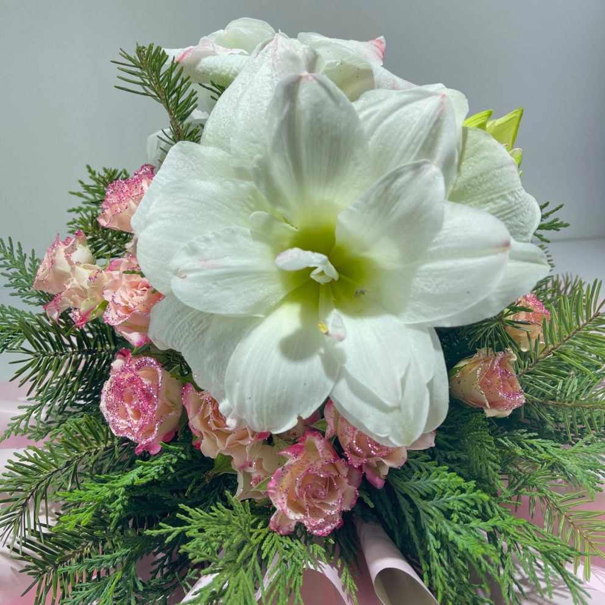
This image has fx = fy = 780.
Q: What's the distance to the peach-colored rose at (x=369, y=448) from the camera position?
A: 369 millimetres
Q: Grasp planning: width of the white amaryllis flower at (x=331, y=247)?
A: 169 millimetres
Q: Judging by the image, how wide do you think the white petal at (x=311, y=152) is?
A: 43 millimetres
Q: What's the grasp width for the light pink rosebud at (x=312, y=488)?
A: 41 millimetres
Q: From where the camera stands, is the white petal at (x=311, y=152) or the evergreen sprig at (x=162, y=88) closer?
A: the white petal
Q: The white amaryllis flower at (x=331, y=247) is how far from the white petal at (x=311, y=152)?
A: 50 millimetres
